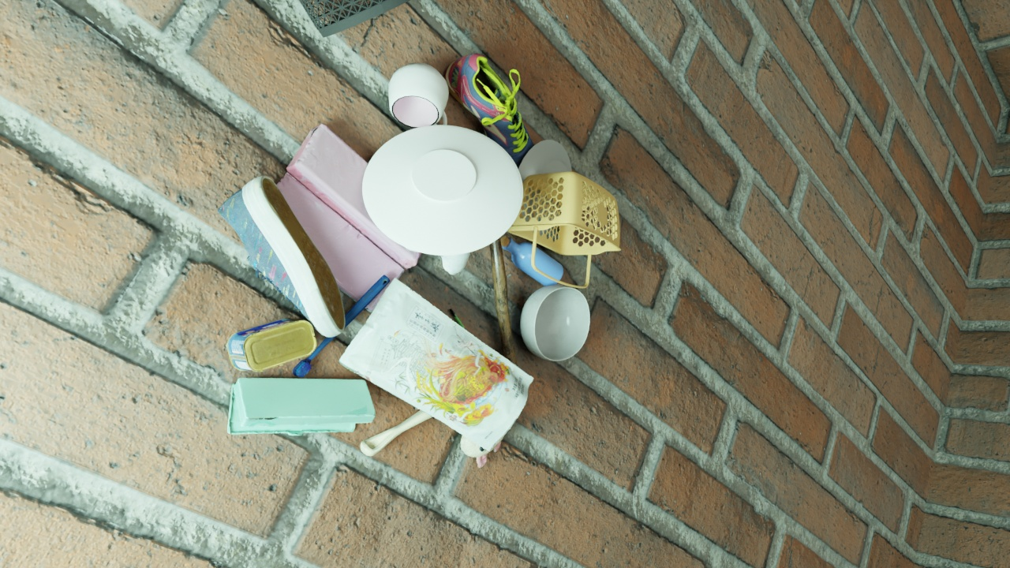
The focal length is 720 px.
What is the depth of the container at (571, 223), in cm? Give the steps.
Edge pixels: (565, 171), (565, 286)
Physical span ~ 19.0 cm
Span in pixels = 286 - 171 = 115 px
Distance = focal length * physical span / span in pixels = 720 * 19.0 / 115 = 119.0 cm
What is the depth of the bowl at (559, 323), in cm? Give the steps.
Edge pixels: (556, 285), (556, 361)
Physical span ~ 13.3 cm
Span in pixels = 361 - 285 = 76 px
Distance = focal length * physical span / span in pixels = 720 * 13.3 / 76 = 126.0 cm
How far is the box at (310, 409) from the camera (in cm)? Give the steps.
Edge pixels: (229, 406), (374, 406)
Physical span ~ 19.8 cm
Span in pixels = 374 - 229 = 145 px
Distance = focal length * physical span / span in pixels = 720 * 19.8 / 145 = 98.3 cm
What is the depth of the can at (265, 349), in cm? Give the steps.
Edge pixels: (229, 357), (315, 333)
Physical span ~ 11.8 cm
Span in pixels = sqrt((315 - 229)**2 + (357 - 333)**2) = 89 px
Distance = focal length * physical span / span in pixels = 720 * 11.8 / 89 = 95.5 cm
